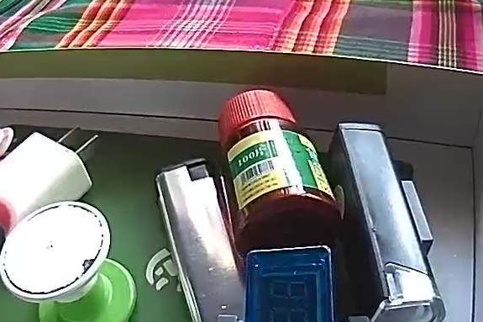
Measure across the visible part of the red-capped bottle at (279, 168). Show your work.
Actual span ≈ 2.6 cm
Endpoints: (230, 176), (320, 163)
Span in the image = √((320 - 230)² + (176 - 163)²) = 91 px
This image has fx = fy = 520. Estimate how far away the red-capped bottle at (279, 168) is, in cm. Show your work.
Distance = focal length · actual span / span in the image = 520 · 2.6 / 91 = 14.9 cm
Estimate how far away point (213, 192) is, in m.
0.169
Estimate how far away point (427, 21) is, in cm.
25.9
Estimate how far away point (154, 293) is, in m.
0.156
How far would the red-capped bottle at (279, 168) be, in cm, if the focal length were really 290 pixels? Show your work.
Distance = focal length · actual span / span in the image = 290 · 2.6 / 91 = 8.3 cm
